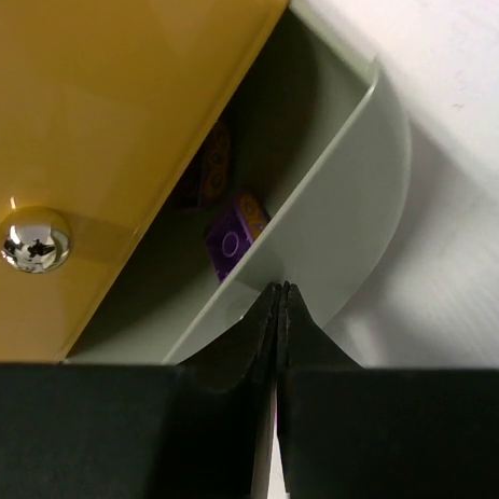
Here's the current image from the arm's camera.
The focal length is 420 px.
[INFO] side offset from the gripper to the brass knob at [33, 240] (cm): left: 8.3
[INFO] sideways offset of the purple lego at [234, 236] from fingertips (cm): left: 2.9
[INFO] the purple lego at [234, 236] forward offset from fingertips along the tool axis (cm): 6.2
